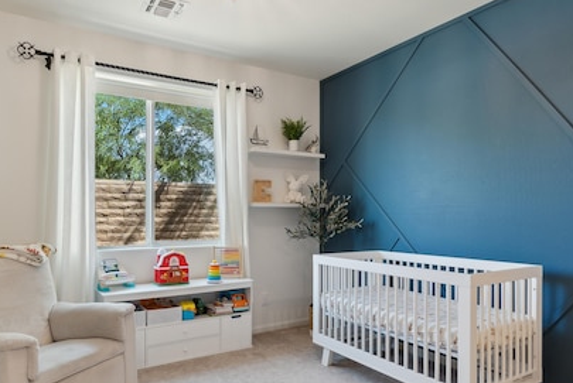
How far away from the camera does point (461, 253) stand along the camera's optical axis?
2991mm

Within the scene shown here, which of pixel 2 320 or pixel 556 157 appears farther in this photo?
pixel 556 157

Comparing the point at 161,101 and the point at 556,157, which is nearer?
the point at 556,157

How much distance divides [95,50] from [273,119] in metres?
1.69

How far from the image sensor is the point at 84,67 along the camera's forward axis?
3.00 metres

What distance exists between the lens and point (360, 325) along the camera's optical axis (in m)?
2.71

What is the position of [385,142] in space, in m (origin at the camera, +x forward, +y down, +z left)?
(3.67, -0.42, -0.86)

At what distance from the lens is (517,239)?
2.67 metres

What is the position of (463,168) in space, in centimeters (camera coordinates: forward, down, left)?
(304, -15, -127)

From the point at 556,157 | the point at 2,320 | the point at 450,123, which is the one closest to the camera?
the point at 2,320

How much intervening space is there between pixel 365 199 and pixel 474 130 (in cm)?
115

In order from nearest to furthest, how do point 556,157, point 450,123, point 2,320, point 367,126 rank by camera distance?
1. point 2,320
2. point 556,157
3. point 450,123
4. point 367,126

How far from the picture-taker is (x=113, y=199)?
10.6ft

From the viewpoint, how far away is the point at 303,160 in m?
4.29

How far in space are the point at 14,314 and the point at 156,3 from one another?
2.15 meters

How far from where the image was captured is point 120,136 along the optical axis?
329 cm

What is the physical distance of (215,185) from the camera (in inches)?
147

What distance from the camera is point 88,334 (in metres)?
2.22

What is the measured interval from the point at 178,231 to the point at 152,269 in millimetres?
422

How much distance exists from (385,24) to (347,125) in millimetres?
1068

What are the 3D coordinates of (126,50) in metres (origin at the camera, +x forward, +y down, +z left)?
(3.28, -1.13, 1.29)

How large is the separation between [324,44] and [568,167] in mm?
1991

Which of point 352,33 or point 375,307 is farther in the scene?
point 352,33
